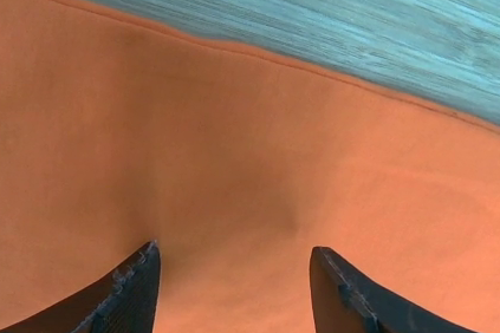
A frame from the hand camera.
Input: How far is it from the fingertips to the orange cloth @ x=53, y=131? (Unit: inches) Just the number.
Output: 2.6
